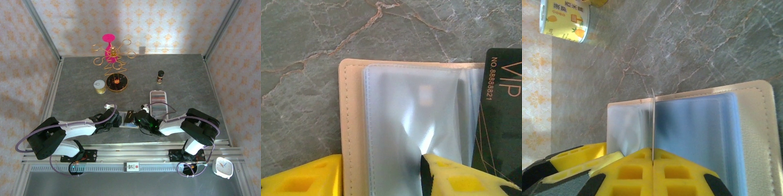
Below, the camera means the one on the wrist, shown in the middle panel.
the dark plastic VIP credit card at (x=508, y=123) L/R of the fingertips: right
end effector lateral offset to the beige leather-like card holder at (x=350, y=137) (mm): left by 16
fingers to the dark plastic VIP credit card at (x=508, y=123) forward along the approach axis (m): 0.015
